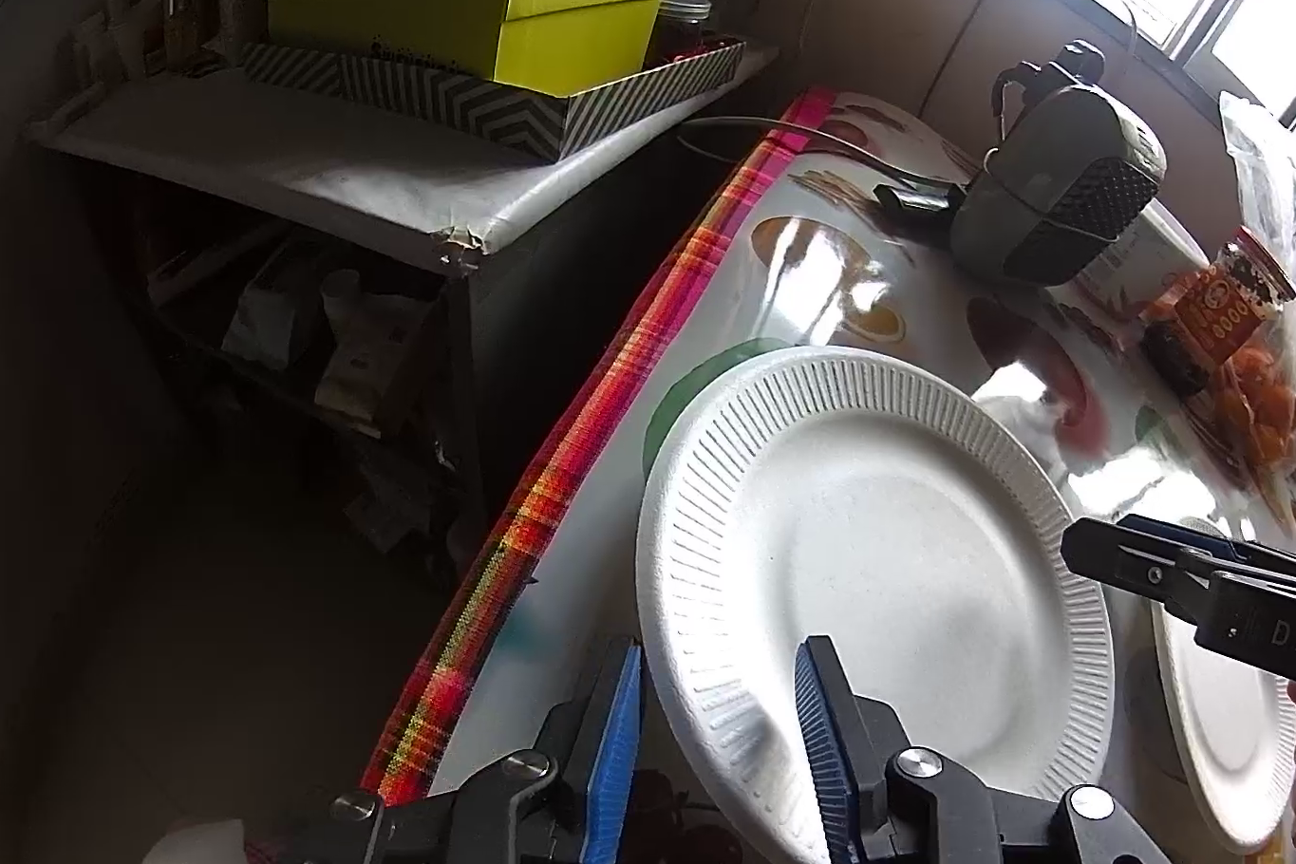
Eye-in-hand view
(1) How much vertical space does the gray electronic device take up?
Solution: 0.132 m.
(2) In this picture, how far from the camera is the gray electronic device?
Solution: 0.199 m.
